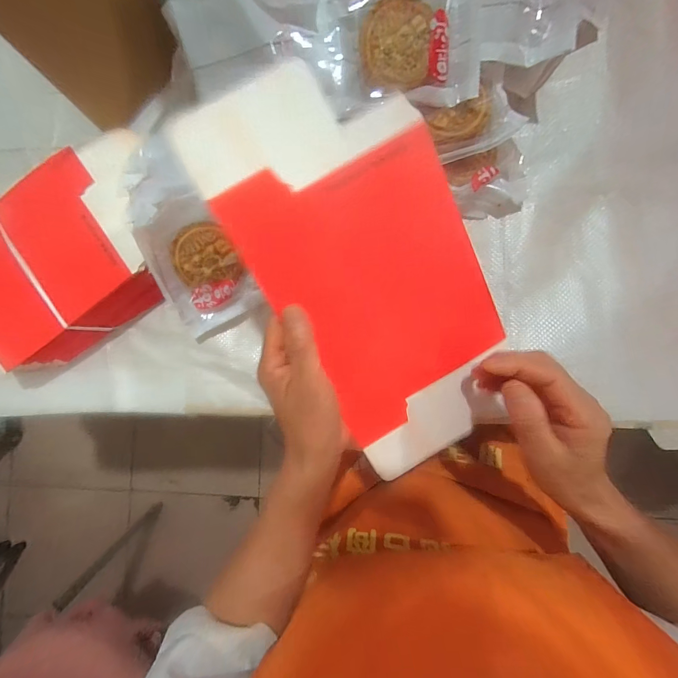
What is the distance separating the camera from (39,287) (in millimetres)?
331

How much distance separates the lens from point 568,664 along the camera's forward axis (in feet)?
0.529

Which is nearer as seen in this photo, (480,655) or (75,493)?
(480,655)

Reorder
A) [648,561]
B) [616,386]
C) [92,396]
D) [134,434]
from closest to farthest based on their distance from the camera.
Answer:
[648,561] → [616,386] → [92,396] → [134,434]

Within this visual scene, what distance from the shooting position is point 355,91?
0.954 ft

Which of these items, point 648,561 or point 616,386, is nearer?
point 648,561

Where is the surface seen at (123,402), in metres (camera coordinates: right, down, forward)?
(-0.243, 0.071, 0.380)

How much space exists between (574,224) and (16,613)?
71.85 inches

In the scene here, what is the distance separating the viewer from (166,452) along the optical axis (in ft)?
3.606

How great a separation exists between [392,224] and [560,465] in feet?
0.620

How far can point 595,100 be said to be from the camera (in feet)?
1.134

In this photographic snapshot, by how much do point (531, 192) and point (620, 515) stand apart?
0.297m

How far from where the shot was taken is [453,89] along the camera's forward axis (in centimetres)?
29.9

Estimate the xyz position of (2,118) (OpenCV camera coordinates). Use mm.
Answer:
(-391, -256, 391)

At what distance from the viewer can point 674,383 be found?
0.338 metres

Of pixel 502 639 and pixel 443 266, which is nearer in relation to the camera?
pixel 502 639

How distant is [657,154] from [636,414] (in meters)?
0.266

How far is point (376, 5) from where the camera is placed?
0.275 m

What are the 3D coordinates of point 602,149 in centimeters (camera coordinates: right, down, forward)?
(27.1, -19.4, 34.6)

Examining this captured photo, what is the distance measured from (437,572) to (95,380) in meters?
0.394

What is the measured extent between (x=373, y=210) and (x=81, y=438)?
56.60 inches

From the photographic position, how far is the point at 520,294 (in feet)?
1.169

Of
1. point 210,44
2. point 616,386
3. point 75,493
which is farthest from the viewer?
point 75,493
